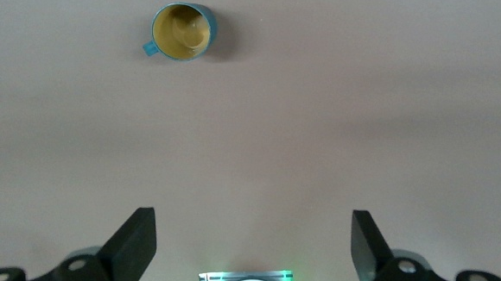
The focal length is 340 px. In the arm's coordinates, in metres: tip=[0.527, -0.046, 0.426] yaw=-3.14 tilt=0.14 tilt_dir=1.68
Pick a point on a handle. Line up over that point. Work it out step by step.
Handle: pixel (150, 49)
Where the gripper would land: (265, 68)
Offset right in the picture ≈ -0.173 m
Offset up in the picture ≈ 0.042 m
Picture right, in the arm's axes = (cos(yaw), sin(yaw)) = (cos(-3.14), sin(-3.14)) = (-1.000, -0.002)
Picture up, in the arm's axes = (-sin(yaw), cos(yaw)) = (0.002, -1.000)
Move = offset right * picture right + offset up * picture up = -0.173 * (-1.000, -0.002) + 0.042 * (0.002, -1.000) = (0.173, -0.042) m
Target = tip + move = (0.527, -0.046) + (0.173, -0.042) = (0.700, -0.088) m
Length of the move = sqrt(0.173^2 + (-0.042)^2) = 0.178 m
Lined up before the move (within 0.02 m)? 0.178 >= 0.02, so no
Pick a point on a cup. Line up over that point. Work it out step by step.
Cup: pixel (183, 26)
Where the gripper would land: (265, 68)
Offset right in the picture ≈ -0.134 m
Offset up in the picture ≈ 0.073 m
Picture right, in the arm's axes = (cos(yaw), sin(yaw)) = (cos(-3.14), sin(-3.14)) = (-1.000, -0.002)
Picture up, in the arm's axes = (-sin(yaw), cos(yaw)) = (0.002, -1.000)
Move = offset right * picture right + offset up * picture up = -0.134 * (-1.000, -0.002) + 0.073 * (0.002, -1.000) = (0.134, -0.073) m
Target = tip + move = (0.527, -0.046) + (0.134, -0.073) = (0.661, -0.119) m
Length of the move = sqrt(0.134^2 + (-0.073)^2) = 0.153 m
Lined up before the move (within 0.02 m)? 0.153 >= 0.02, so no
